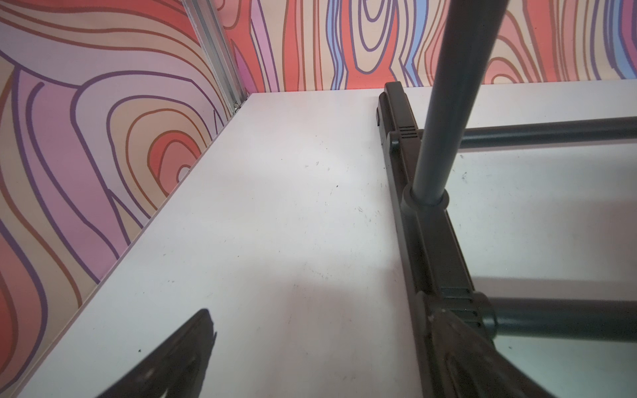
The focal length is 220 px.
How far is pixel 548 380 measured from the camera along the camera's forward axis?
0.423ft

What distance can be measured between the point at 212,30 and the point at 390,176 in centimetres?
38.7

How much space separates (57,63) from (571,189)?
0.50 m

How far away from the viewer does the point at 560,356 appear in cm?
13.5

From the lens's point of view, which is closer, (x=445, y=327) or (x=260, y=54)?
(x=445, y=327)

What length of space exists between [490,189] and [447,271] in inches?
5.06

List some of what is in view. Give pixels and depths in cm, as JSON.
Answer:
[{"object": "upright pole", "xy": [448, 103], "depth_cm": 10.9}, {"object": "scuffed white table", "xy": [275, 207], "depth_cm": 24.0}, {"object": "metal corner post", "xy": [216, 52], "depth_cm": 40.0}]

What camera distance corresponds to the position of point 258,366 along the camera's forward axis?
0.15 m

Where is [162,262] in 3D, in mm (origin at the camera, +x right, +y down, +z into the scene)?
(-151, 60, 215)

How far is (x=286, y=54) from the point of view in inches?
15.88

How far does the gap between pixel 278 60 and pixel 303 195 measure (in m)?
0.29

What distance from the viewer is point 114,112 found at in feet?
0.86

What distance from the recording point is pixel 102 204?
0.844 feet

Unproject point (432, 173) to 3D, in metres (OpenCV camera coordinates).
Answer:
(0.072, -0.013, 0.144)

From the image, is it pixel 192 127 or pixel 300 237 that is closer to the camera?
pixel 300 237

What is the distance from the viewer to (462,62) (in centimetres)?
9.6

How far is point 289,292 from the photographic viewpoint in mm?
181

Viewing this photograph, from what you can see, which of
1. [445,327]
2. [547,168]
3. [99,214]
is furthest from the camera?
[99,214]
